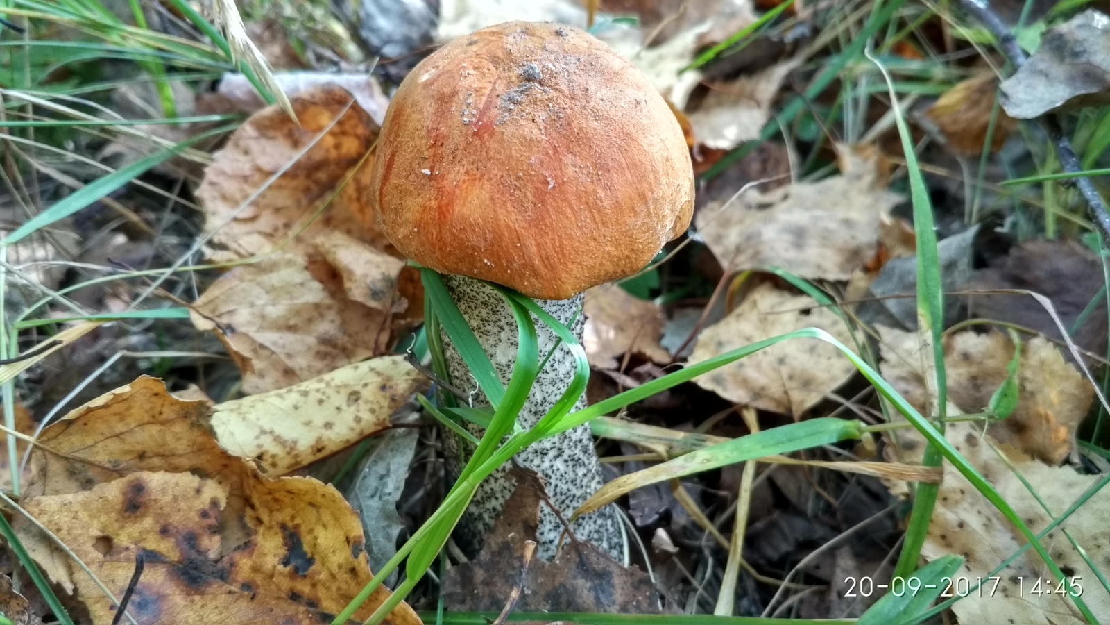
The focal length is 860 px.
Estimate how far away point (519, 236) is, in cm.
16.3
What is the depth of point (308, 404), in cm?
21.4
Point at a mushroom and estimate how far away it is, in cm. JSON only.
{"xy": [530, 218], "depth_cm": 16.3}
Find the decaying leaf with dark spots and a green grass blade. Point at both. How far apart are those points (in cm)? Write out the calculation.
Decaying leaf with dark spots: at (544, 578), depth: about 19.9 cm
Green grass blade: at (925, 325), depth: about 19.7 cm
Offset in the image plane: about 10.6 cm
Depth offset = 19.9 - 19.7 = 0.2 cm
Straight-line distance = sqrt(offset in the image plane^2 + depth offset^2) = sqrt(10.6^2 + 0.2^2) = 10.6 cm
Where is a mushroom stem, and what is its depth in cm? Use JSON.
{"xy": [543, 456], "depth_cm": 20.8}
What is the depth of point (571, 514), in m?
0.217
